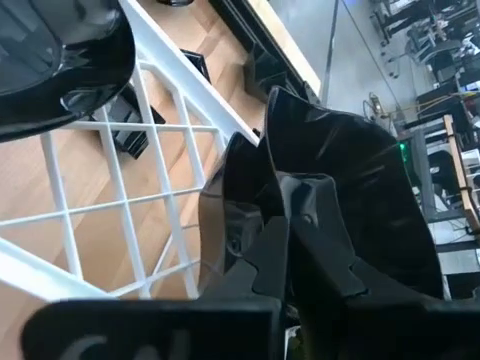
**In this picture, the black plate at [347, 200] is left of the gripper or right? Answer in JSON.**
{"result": "right"}

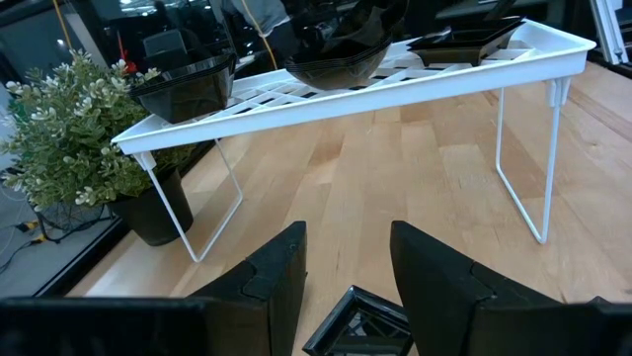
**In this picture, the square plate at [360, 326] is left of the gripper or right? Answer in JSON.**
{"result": "right"}

